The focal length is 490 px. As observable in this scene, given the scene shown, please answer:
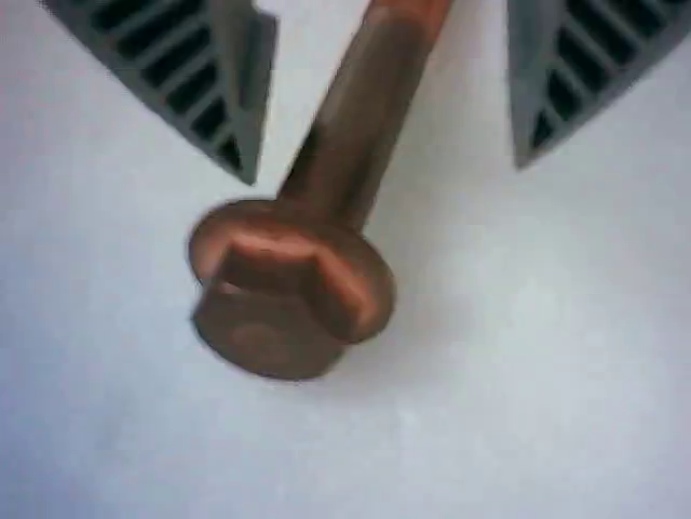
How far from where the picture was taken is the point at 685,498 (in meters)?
0.211
